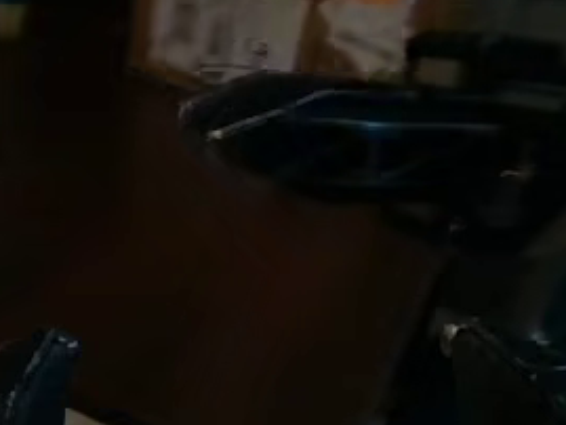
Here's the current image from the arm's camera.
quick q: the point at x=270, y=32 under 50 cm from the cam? no
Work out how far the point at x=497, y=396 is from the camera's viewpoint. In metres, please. It's 0.098 m away.
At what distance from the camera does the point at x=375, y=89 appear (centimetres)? Somewhere near 21.4 cm.
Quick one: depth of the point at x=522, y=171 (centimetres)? 23.9 cm from the camera.
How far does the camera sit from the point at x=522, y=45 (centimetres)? Its depth is about 25.5 cm.
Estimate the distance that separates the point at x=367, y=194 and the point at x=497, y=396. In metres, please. My estimate is 0.123 m.
